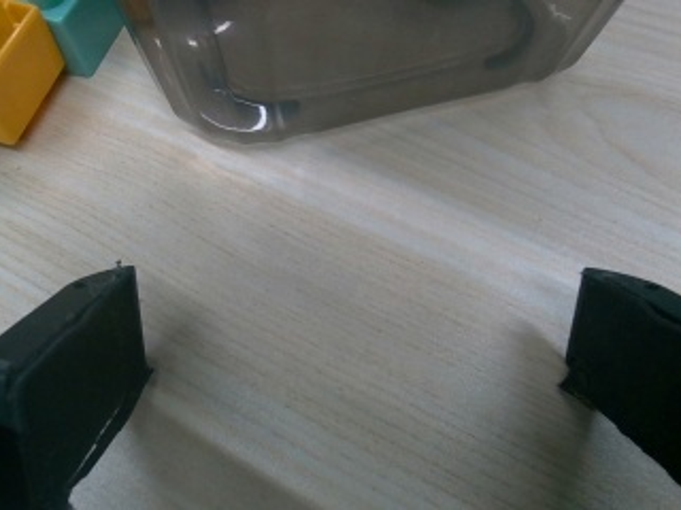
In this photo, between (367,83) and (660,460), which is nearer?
(660,460)

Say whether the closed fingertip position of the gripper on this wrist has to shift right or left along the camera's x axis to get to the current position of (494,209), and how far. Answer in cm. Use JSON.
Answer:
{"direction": "right", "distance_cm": 3.7}

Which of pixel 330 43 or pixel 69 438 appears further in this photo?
pixel 330 43

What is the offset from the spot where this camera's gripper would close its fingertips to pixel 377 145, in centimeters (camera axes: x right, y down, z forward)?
(0.8, -3.6, 1.3)

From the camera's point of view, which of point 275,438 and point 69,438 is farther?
point 275,438

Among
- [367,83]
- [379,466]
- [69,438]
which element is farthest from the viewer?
[367,83]

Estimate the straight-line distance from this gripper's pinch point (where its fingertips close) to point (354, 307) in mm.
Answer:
10

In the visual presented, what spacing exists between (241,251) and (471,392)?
0.059 meters

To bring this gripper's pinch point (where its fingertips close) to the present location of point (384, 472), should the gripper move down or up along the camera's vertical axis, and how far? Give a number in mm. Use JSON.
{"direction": "down", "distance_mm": 35}

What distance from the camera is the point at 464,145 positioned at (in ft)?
0.417

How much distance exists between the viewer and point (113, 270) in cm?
7.7

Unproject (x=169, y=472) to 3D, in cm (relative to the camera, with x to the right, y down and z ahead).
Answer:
(-3.3, 4.2, 8.6)

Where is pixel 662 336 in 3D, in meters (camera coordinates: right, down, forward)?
(0.045, 0.011, 0.067)

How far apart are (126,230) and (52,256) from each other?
0.018m

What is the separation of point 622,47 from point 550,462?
0.128m

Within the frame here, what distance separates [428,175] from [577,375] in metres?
0.058

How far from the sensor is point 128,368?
75 mm

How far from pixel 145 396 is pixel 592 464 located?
89mm

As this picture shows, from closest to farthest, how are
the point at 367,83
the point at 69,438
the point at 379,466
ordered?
the point at 69,438 → the point at 379,466 → the point at 367,83

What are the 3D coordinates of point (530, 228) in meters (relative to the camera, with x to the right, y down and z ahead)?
(0.046, -0.007, 0.116)

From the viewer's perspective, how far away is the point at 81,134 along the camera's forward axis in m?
0.122

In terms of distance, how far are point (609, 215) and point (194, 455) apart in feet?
0.365

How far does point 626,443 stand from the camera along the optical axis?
94 mm

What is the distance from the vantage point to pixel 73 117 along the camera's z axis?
0.125 m

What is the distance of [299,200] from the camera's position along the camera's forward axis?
11.6 cm

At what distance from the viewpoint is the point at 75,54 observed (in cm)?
12.5

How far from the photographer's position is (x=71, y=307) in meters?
0.065
